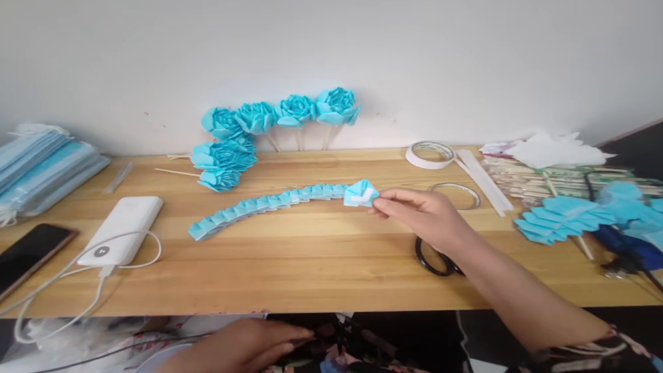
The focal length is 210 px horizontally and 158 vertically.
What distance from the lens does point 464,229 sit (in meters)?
0.226

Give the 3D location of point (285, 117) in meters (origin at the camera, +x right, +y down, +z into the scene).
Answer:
(-0.075, -0.149, 0.337)

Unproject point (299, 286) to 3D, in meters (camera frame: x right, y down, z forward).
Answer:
(-0.044, 0.183, 0.281)

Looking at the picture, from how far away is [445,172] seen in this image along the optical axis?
0.452 m

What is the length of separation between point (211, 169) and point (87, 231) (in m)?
0.262

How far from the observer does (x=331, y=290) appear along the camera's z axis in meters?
0.282

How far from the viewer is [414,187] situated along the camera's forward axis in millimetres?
419

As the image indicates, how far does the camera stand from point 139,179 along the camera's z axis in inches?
15.60

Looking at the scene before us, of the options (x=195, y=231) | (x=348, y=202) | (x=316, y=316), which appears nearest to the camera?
(x=348, y=202)

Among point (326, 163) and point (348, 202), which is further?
point (326, 163)

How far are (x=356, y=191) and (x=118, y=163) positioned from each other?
0.541 meters

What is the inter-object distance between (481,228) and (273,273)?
347 millimetres

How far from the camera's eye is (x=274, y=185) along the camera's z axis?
1.324 feet

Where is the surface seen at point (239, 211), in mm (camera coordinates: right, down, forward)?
(-159, 56, 345)

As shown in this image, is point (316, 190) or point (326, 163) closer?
point (316, 190)

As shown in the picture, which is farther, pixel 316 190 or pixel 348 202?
pixel 316 190

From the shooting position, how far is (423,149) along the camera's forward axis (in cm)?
49.9

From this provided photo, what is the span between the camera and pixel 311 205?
0.370 meters

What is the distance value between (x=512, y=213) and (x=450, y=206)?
0.237 metres

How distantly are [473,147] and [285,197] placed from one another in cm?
45.1

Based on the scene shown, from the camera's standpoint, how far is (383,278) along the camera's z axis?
0.299 meters

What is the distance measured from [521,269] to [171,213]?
0.489 m

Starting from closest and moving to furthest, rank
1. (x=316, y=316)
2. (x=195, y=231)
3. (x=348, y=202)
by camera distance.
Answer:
(x=348, y=202), (x=195, y=231), (x=316, y=316)
